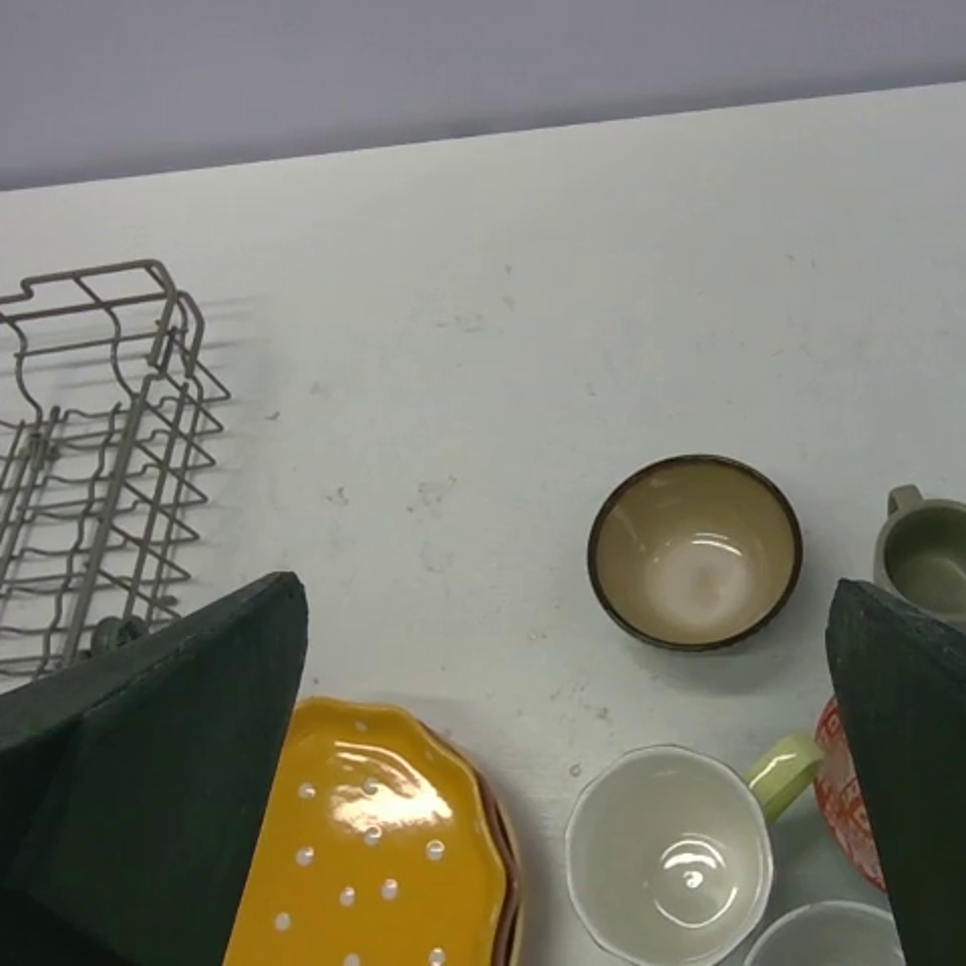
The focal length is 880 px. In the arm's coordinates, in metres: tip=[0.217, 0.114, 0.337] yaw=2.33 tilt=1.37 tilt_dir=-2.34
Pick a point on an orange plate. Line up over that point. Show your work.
Orange plate: at (377, 884)
Where the gripper would land: (687, 803)
Error right in the picture ≈ -0.155 m
Error up in the picture ≈ -0.027 m
Picture right, in the arm's axes = (cos(yaw), sin(yaw)) = (cos(2.33), sin(2.33)) = (-0.688, 0.725)
Picture up, in the arm's axes = (-sin(yaw), cos(yaw)) = (-0.725, -0.688)
Move = error right × picture right + error up × picture up = -0.155 × (-0.688, 0.725) + (-0.027) × (-0.725, -0.688) = (0.126, -0.094) m
Goal = tip + move = (0.217, 0.114) + (0.126, -0.094) = (0.343, 0.020) m
Distance to move = √(0.126² + (-0.094)²) = 0.157 m
Already lined up (within 0.02 m)? 0.157 ≥ 0.02, so no
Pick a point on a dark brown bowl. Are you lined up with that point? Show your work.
Dark brown bowl: at (697, 532)
Where the gripper would land: (687, 803)
Error right in the picture ≈ 0.006 m
Error up in the picture ≈ 0.162 m
Picture right, in the arm's axes = (cos(yaw), sin(yaw)) = (cos(2.33), sin(2.33)) = (-0.688, 0.725)
Picture up, in the arm's axes = (-sin(yaw), cos(yaw)) = (-0.725, -0.688)
Move = error right × picture right + error up × picture up = 0.006 × (-0.688, 0.725) + 0.162 × (-0.725, -0.688) = (-0.122, -0.107) m
Goal = tip + move = (0.217, 0.114) + (-0.122, -0.107) = (0.095, 0.007) m
Distance to move = √((-0.122)² + (-0.107)²) = 0.162 m
Lined up (within 0.02 m)? 0.162 ≥ 0.02, so no
